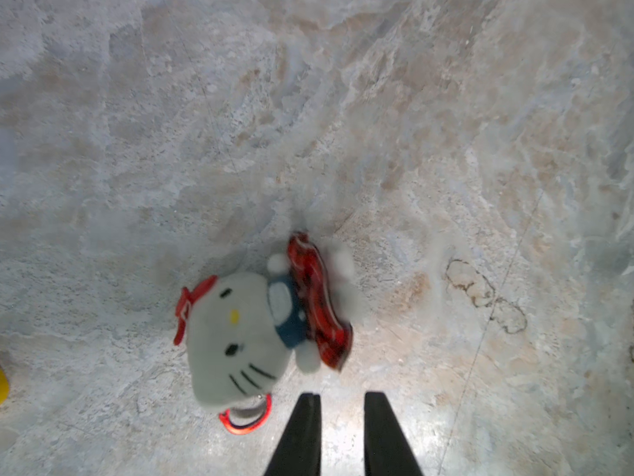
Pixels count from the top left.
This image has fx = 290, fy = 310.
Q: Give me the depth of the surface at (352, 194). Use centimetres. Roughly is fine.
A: 17 centimetres
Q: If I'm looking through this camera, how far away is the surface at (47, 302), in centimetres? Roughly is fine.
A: 17 centimetres
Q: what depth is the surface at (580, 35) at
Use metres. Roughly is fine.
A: 0.18 metres
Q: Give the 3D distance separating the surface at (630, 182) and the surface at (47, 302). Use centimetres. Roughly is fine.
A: 35 centimetres
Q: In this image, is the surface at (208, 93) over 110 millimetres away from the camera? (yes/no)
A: yes
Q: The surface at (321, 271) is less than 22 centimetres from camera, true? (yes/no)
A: yes
